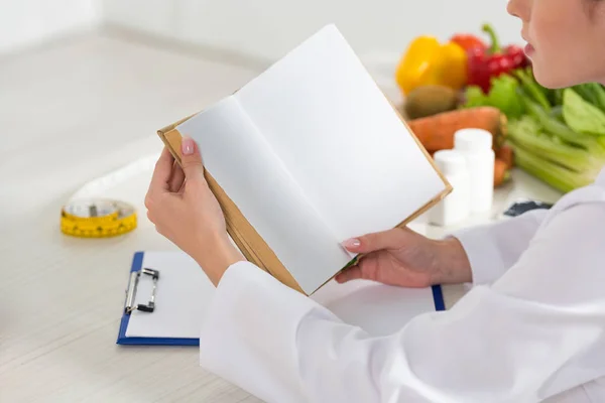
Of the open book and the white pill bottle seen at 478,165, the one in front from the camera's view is the open book.
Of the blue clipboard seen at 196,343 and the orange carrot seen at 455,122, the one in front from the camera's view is the blue clipboard.
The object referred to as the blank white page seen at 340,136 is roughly 0.2 m long.
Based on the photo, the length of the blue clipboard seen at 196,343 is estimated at 0.3 m.
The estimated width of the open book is 0.2 m.
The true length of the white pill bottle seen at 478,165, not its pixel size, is 0.1 m.
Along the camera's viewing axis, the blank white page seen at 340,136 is 1.5 m out.
